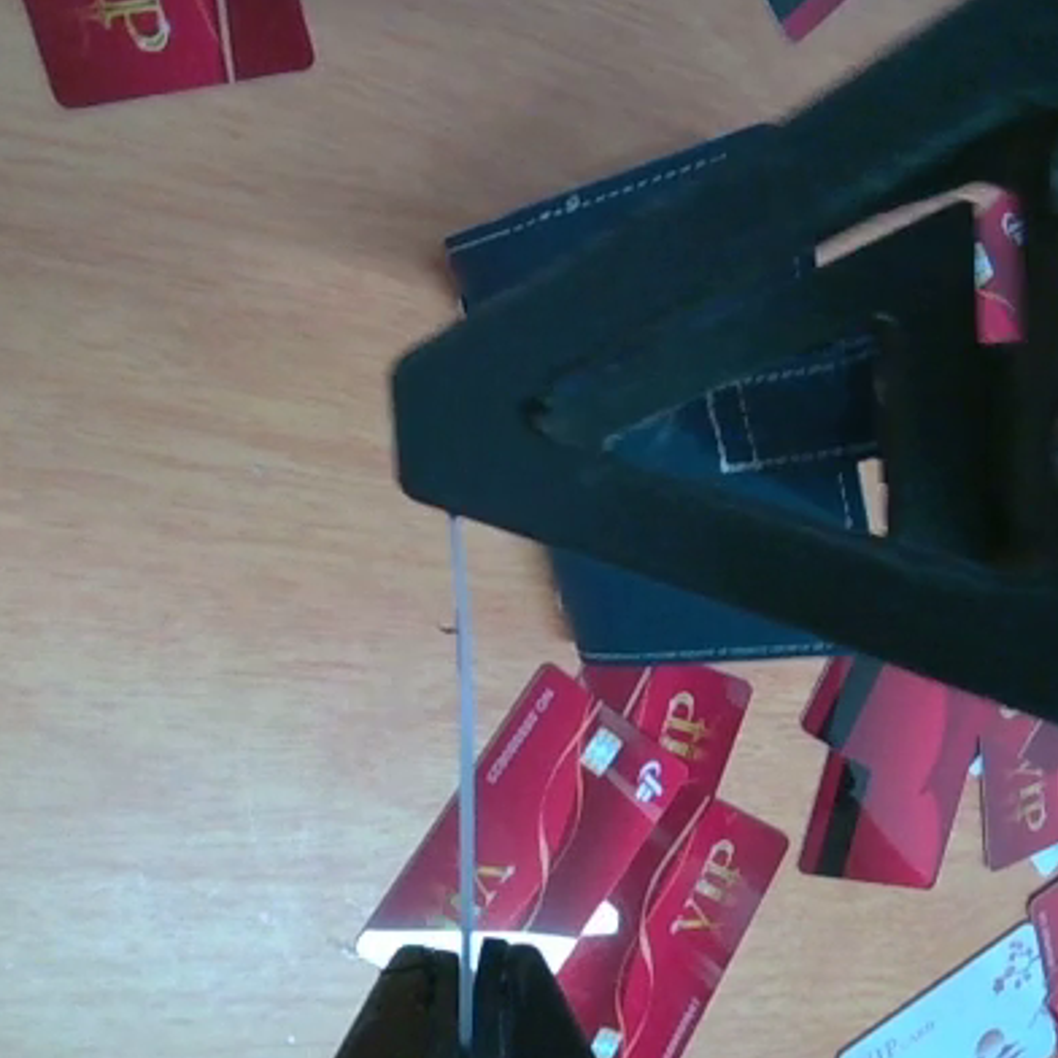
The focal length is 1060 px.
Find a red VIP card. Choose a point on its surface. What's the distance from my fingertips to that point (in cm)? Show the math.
Where the fingertips would meet: pixel (465, 1000), depth: about 9.5 cm
Red VIP card: pixel (117, 41), depth: about 20.5 cm
Ahead = object depth - fingertip depth = 20.5 - 9.5 = 11.0 cm
Right of the fingertips: about -6.7 cm
Down from the fingertips: about -14.8 cm
Straight-line distance = sqrt(ahead^2 + right^2 + down^2) = sqrt(11.0^2 + (-6.7)^2 + (-14.8)^2) = 19.6 cm
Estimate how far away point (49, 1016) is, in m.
0.233
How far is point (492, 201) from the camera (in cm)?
24.0
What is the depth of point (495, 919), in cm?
27.1
